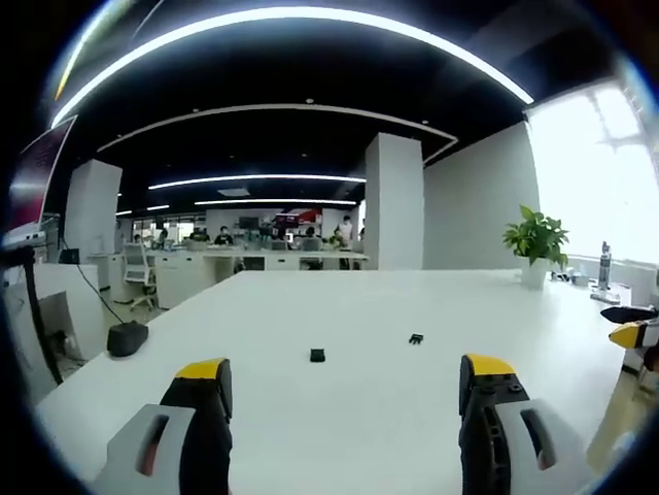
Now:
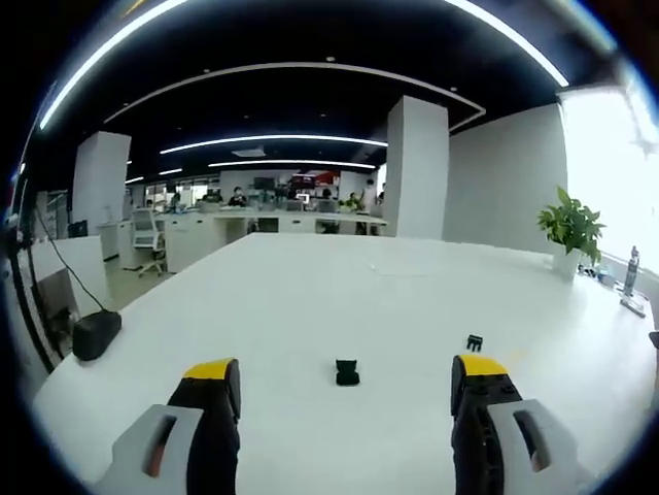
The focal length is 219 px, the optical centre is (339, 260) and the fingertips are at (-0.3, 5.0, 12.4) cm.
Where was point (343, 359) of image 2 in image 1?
[317, 349]
